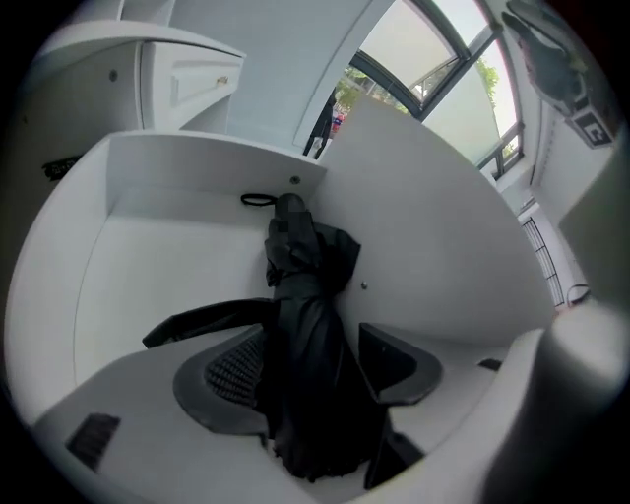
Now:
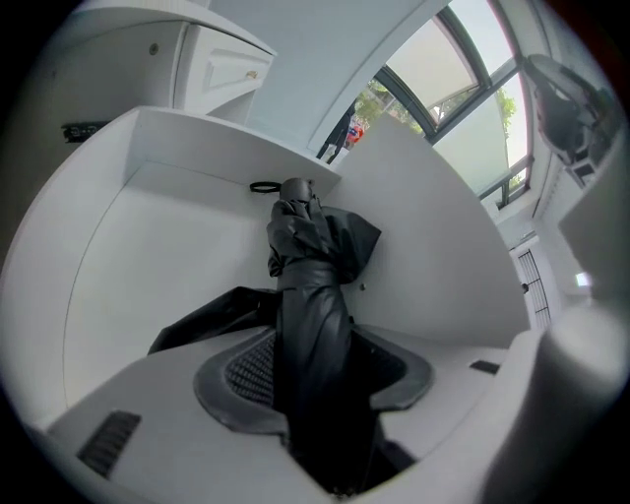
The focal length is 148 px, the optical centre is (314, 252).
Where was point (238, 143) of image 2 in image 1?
[219, 153]
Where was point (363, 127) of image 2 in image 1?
[345, 115]
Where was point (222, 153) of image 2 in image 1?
[205, 166]
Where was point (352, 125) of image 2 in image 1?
[335, 115]
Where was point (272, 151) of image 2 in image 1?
[255, 155]
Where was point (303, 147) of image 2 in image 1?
[289, 144]
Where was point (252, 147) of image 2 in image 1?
[234, 154]
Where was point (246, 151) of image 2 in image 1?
[229, 159]
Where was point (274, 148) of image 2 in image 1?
[256, 152]
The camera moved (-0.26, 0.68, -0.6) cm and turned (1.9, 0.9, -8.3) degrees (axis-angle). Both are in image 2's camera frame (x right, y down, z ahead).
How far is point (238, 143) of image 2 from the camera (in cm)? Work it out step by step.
Match in image 1: (219, 153)
Lens distortion: too large to triangulate
Depth ~ 13.8 cm
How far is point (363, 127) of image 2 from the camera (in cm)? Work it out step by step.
Match in image 1: (345, 115)
Lens distortion: too large to triangulate
Depth ~ 108.3 cm
